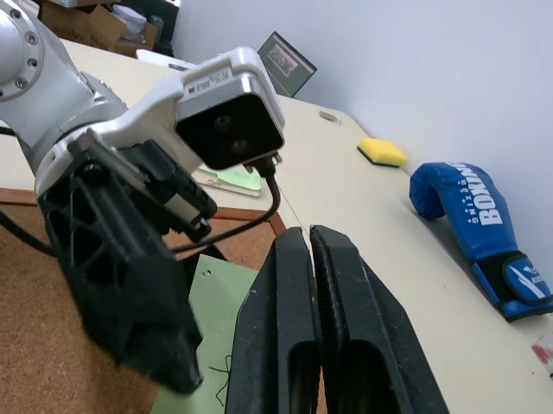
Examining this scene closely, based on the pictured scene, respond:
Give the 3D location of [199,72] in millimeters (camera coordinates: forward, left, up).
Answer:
(144, 31, 58)

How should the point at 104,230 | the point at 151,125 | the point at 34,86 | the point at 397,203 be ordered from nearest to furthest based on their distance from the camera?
the point at 104,230 → the point at 151,125 → the point at 34,86 → the point at 397,203

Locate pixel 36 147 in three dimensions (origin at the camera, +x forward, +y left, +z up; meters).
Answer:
(0.177, 0.124, 0.032)

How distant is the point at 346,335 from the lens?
61 mm

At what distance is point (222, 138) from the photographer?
0.150 m

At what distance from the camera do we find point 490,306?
19.15 inches

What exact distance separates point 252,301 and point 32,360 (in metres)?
0.202

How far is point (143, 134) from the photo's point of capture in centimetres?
14.4

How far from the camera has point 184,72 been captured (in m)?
0.147

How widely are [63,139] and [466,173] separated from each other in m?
0.571

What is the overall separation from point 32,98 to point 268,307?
0.183m

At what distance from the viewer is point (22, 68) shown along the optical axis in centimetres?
17.2

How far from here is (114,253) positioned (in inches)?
4.08

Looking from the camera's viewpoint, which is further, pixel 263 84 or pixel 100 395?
pixel 100 395

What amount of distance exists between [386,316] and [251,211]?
0.342 meters

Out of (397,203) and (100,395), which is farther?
(397,203)

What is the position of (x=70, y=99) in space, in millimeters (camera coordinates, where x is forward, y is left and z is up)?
(181, 109, 59)

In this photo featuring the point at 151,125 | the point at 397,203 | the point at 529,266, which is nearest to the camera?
the point at 151,125

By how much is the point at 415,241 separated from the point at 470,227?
0.086 meters

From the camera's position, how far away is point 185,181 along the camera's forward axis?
0.461ft

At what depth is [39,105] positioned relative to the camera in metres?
0.177

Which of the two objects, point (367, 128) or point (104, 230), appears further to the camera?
point (367, 128)

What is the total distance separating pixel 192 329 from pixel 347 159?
648 millimetres
